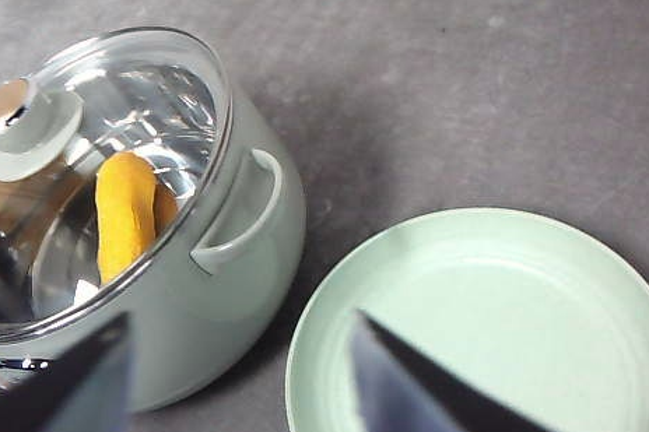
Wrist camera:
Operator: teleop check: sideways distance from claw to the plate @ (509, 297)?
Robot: 0.153 meters to the right.
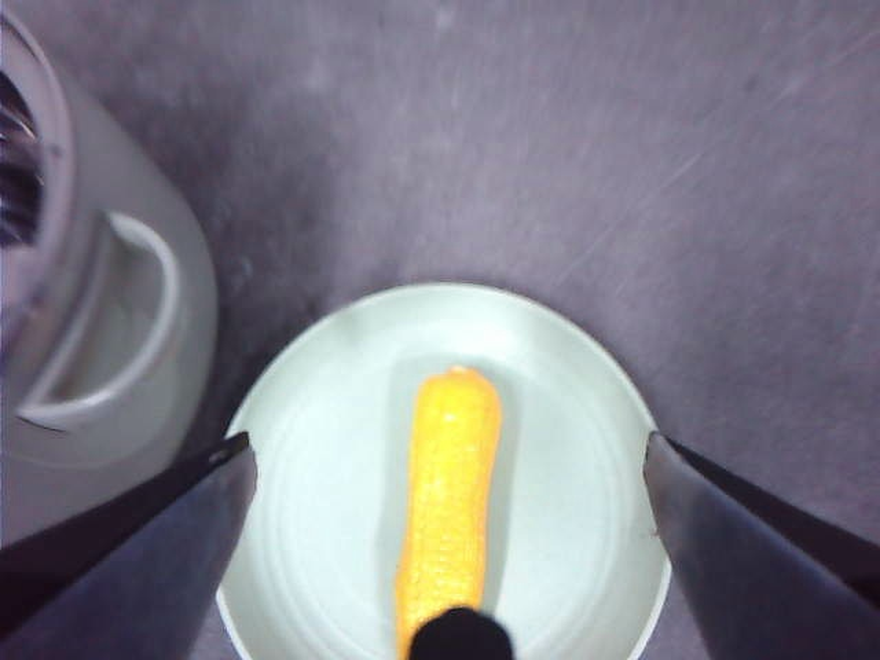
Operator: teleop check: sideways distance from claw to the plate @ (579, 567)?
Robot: 0.057 meters to the right.
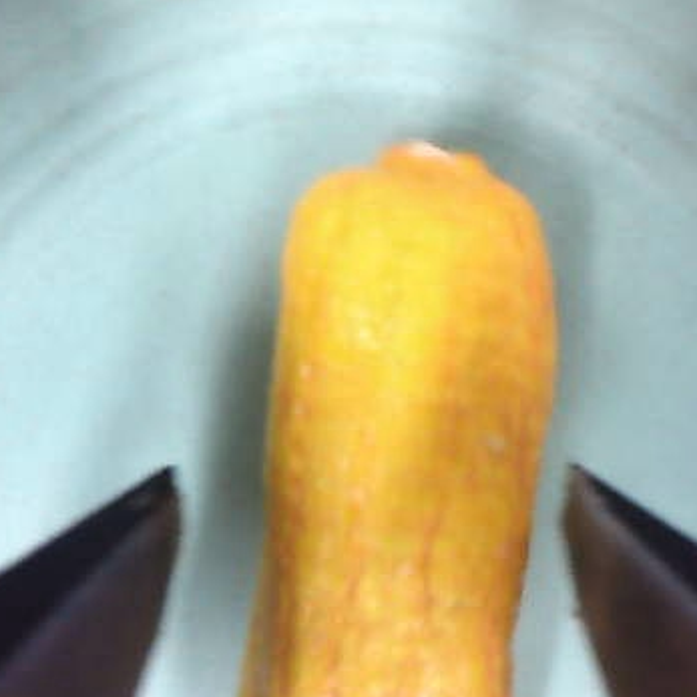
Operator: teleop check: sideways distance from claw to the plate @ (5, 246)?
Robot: 0.060 meters to the left.
